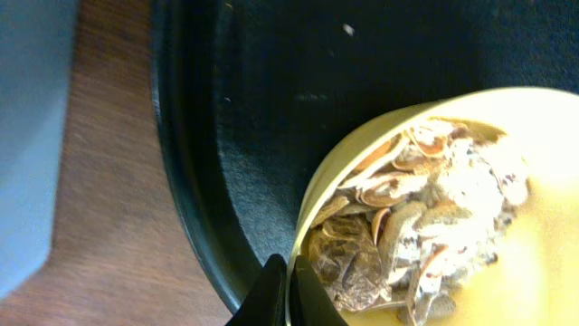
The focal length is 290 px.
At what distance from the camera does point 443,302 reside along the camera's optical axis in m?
0.127

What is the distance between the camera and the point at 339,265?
4.48 inches

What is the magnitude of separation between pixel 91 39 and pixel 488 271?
0.608 ft

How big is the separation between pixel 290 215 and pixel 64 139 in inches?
3.85

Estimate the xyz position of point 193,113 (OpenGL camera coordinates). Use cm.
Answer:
(-3.5, 1.8, -11.0)

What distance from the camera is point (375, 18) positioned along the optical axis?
112mm

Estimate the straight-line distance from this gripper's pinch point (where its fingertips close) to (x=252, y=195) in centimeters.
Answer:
4.2

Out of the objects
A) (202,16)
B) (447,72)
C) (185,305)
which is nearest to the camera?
(202,16)

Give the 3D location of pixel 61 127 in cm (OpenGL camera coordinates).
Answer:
(-8.8, 1.4, -11.3)

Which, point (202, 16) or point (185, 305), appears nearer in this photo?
point (202, 16)

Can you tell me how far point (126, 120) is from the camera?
117 mm

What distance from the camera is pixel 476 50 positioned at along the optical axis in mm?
120

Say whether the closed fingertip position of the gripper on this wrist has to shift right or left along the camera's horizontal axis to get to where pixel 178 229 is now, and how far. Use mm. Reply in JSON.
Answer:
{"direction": "left", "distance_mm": 49}

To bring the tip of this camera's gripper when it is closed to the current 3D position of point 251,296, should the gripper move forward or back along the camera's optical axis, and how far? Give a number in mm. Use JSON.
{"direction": "back", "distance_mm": 29}

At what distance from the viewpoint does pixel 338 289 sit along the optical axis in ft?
0.378

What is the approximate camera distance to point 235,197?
128mm

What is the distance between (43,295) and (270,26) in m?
0.161

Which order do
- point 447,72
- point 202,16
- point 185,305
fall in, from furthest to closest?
1. point 185,305
2. point 447,72
3. point 202,16

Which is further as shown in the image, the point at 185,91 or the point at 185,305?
the point at 185,305

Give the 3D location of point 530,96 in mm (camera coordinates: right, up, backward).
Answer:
(78, 21, -93)

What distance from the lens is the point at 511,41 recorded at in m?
0.120

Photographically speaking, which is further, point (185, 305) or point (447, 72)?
point (185, 305)

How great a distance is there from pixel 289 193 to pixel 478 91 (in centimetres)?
9.2

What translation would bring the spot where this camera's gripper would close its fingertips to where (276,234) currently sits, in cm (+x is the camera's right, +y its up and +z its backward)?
(-0.5, 0.2, -4.0)

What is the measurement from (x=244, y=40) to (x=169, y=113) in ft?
0.127

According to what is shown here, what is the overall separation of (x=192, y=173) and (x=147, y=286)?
0.070 m

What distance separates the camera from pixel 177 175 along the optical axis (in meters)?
0.110
